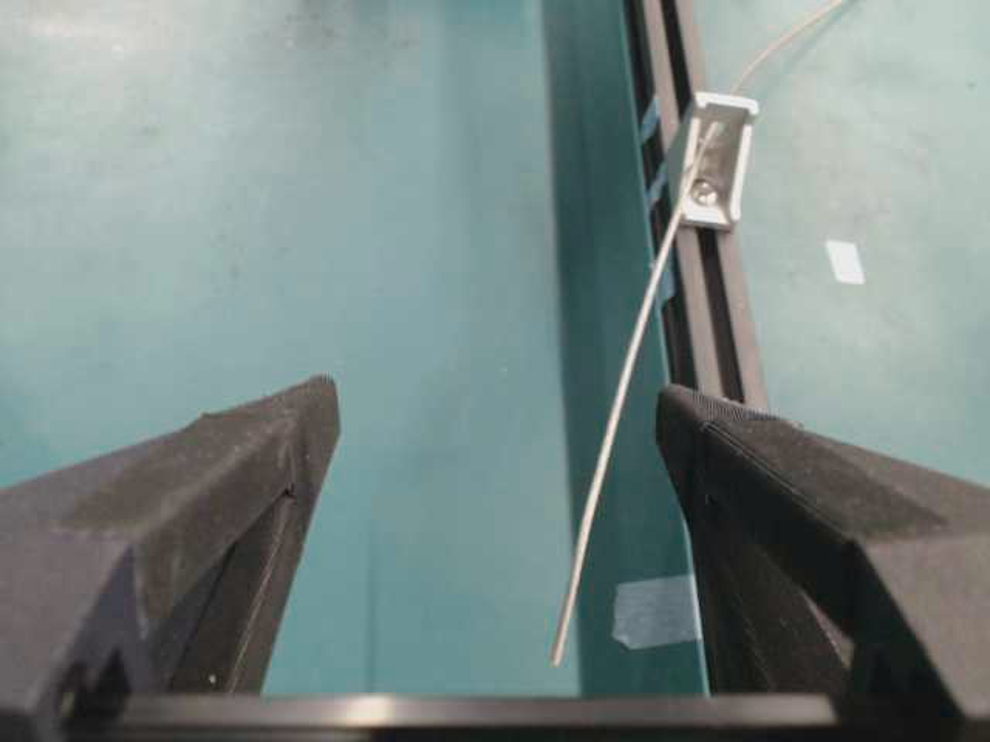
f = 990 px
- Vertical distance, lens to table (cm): 24.7
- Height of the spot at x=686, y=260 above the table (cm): 3.5
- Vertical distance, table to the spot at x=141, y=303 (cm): 0.0
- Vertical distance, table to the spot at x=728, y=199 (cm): 4.1
